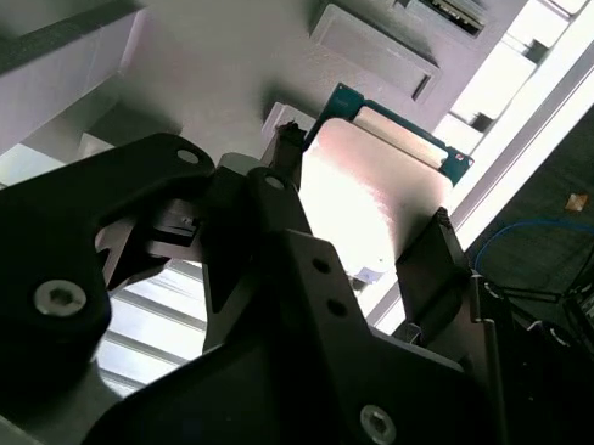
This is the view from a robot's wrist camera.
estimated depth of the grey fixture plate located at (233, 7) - 209 millimeters
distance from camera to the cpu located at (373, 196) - 142 millimeters
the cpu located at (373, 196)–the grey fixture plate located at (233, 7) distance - 119 millimeters
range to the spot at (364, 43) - 204 millimeters
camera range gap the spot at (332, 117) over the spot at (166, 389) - 73 millimeters
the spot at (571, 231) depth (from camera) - 1211 millimeters
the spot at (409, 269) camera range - 146 millimeters
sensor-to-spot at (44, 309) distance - 64 millimeters
